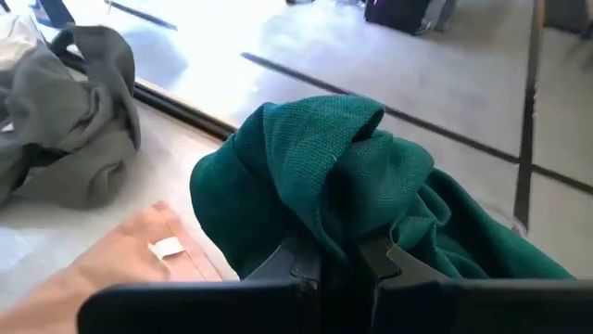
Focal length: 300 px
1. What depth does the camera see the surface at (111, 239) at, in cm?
35.0 cm
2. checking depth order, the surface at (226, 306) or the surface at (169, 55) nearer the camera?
The surface at (226, 306)
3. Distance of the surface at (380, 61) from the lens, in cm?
237.1 cm
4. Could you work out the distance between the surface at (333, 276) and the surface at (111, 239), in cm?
35.9 cm
